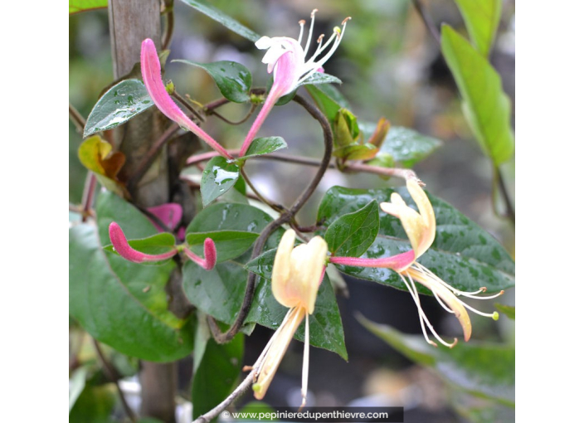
### Checking: how far is the pink tubular flower at (418, 271) from my camera right now (centimetres)?
18

### Checking: how far is the white stamen at (305, 364) from my camera right now (centimetres)?
16

### Checking: how far is the pink bud at (164, 97) from my camera right now (centimetres)?
18

### Checking: how far is the green leaf at (445, 255) from my camera right now (centimetres)?
21

### Checking: how far is the spot at pixel (279, 345) from my camera right now (centimetres)?
17

### Checking: how far is the spot at pixel (211, 352) from my camera right now (centimetres)?
23

### Find the depth of the spot at pixel (389, 238). [centimetres]
21

### is the camera less than 10 centimeters away from the spot at pixel (77, 213)
(yes/no)
no

